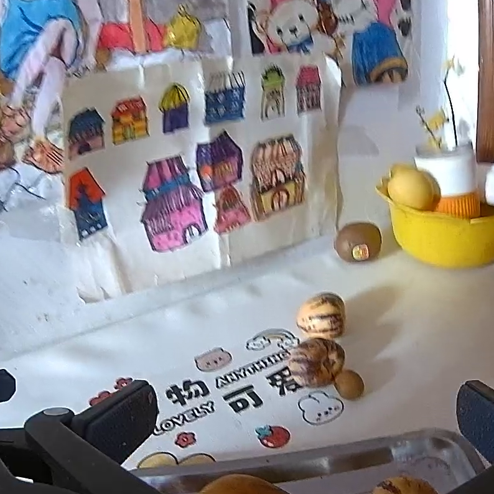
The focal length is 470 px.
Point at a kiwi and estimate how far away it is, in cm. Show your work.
Position in the image: (359, 242)
Edge pixels: (334, 242), (382, 242)
Span in the image = 382 - 334 = 48 px
Actual span ≈ 6.6 cm
Depth = focal length · actual span / span in the image = 470 · 6.6 / 48 = 64.6 cm
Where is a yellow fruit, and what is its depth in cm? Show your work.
Position in the image: (412, 188)
Edge pixels: (389, 180), (438, 197)
Span in the image = √((438 - 389)² + (197 - 180)²) = 52 px
Actual span ≈ 6.6 cm
Depth = focal length · actual span / span in the image = 470 · 6.6 / 52 = 59.7 cm
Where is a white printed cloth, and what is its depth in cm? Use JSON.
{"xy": [457, 317], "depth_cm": 52.5}
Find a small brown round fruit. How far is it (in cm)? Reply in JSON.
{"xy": [351, 384], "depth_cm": 42.0}
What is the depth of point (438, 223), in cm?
55.5
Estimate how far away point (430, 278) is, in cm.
60.3
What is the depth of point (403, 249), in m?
0.670
